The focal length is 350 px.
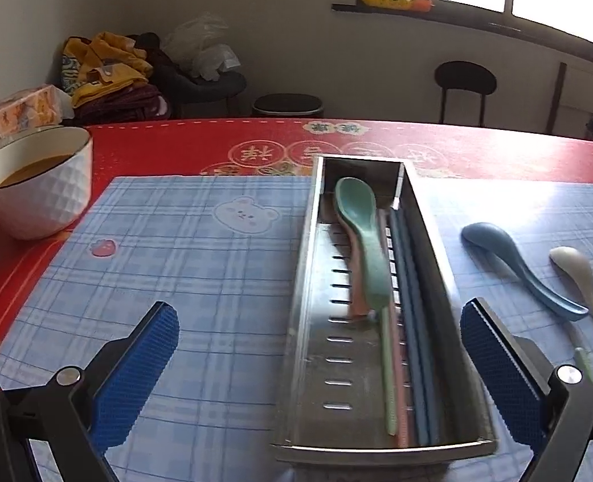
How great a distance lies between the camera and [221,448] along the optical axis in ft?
0.517

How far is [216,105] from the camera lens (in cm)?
112.4

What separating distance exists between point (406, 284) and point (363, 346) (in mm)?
64

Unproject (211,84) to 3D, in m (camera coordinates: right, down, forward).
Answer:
(-0.252, -0.447, 0.922)

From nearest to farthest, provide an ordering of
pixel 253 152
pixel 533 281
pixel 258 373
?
1. pixel 258 373
2. pixel 533 281
3. pixel 253 152

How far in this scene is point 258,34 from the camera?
1.058 m

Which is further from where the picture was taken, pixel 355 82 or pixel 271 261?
pixel 355 82

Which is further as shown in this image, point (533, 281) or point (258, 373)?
point (533, 281)

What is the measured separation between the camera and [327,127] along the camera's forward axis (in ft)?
1.711

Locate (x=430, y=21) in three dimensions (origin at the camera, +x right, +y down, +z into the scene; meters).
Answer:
(0.481, -0.783, 1.015)

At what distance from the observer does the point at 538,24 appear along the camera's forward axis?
1.070 m

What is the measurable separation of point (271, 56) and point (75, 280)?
1096mm

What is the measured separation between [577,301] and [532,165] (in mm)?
297

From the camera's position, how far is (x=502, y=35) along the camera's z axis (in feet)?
3.360

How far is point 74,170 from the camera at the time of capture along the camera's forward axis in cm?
27.7

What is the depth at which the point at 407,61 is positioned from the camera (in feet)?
3.637

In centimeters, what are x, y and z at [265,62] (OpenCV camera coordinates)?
(-11.5, -62.2, 111.6)

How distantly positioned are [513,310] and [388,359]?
0.363 ft

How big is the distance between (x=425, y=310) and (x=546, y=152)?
471mm

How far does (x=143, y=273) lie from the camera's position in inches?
10.29

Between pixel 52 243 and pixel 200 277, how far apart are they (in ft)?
0.553

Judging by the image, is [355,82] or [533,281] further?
[355,82]

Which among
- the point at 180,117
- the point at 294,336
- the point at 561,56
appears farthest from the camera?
the point at 561,56
